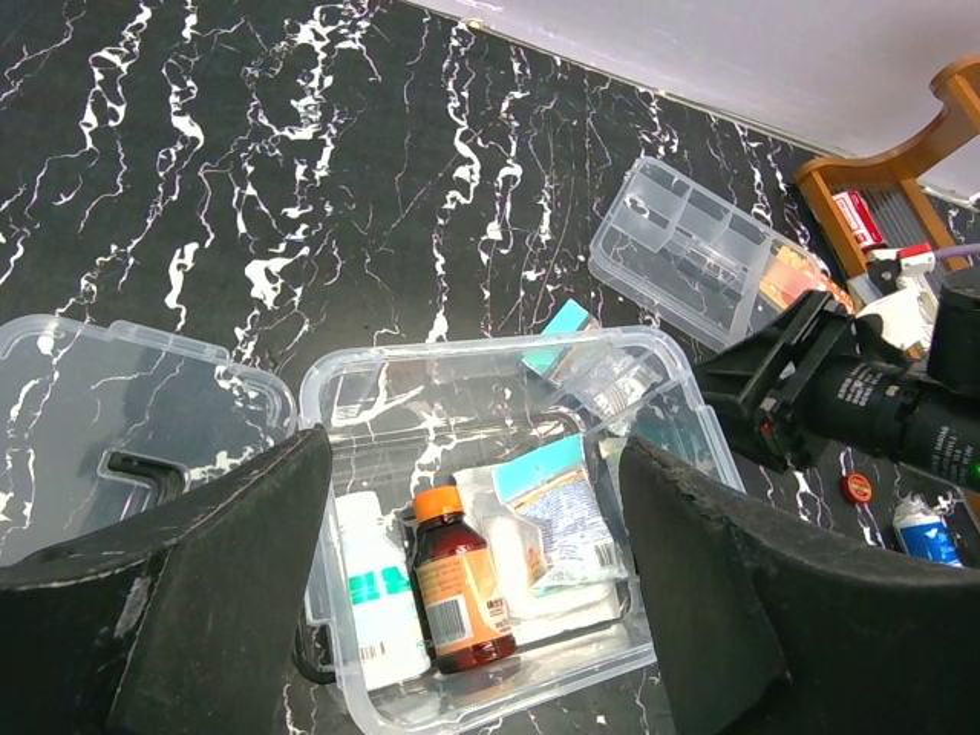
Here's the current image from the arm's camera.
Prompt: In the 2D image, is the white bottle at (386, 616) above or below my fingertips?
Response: Below.

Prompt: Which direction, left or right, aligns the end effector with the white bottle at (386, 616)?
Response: Left.

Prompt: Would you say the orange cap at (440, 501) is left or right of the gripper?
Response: Left.

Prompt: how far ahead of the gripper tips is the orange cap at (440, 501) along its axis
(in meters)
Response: Roughly 0.086 m.

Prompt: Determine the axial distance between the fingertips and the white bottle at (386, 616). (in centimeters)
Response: Roughly 1.9 cm.

